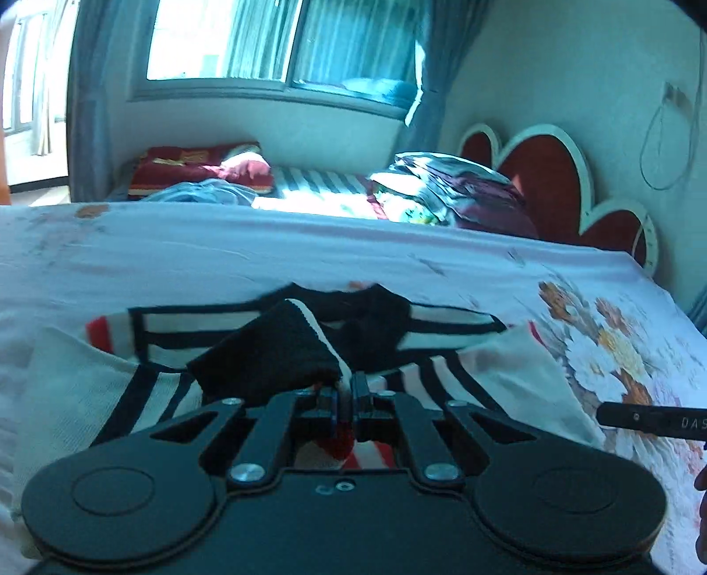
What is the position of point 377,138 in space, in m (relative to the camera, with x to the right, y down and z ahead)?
(0.189, -0.969, 1.809)

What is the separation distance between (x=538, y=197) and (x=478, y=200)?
592 millimetres

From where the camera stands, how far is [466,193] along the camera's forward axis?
108.0 centimetres

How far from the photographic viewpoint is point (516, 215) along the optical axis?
1117mm

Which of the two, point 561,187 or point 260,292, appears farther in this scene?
point 561,187

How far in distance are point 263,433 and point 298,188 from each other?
1.513 m

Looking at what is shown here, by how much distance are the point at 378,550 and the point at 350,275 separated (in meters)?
0.367

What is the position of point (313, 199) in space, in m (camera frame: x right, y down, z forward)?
(-0.141, -0.433, 1.375)

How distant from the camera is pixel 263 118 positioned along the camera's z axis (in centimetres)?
155.7

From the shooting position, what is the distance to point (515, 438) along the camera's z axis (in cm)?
7.4

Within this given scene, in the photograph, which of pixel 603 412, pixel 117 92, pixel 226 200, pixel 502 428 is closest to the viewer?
pixel 502 428

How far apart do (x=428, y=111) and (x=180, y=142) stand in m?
1.427

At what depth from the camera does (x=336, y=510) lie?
51mm

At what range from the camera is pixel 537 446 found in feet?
0.205

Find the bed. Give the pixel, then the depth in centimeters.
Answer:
[265, 252], 40.0 centimeters

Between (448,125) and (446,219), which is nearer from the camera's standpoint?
(446,219)

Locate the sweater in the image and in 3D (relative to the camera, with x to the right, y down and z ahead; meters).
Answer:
(508,376), at (0.165, 0.078, 0.300)

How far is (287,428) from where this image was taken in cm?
8.1

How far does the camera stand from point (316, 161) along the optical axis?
5.875ft
